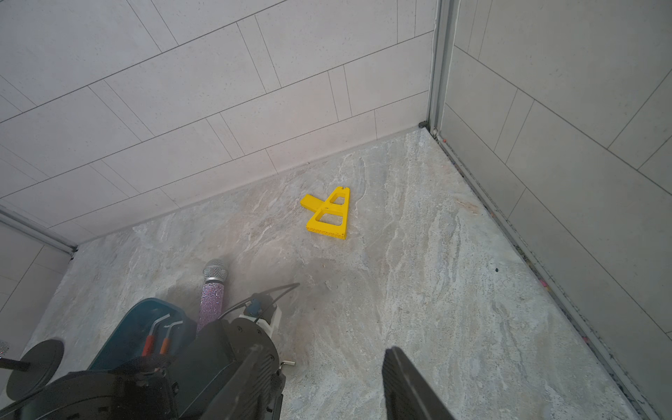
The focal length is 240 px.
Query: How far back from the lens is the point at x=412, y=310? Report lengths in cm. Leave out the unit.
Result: 39
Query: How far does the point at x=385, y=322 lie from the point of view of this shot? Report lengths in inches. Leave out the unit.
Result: 16
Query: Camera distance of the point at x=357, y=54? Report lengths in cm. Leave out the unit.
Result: 51
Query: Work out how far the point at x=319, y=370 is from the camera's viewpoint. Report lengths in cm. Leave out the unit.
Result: 38
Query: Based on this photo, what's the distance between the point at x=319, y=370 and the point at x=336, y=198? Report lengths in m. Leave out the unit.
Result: 0.34
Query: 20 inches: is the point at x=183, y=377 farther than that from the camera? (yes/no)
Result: no
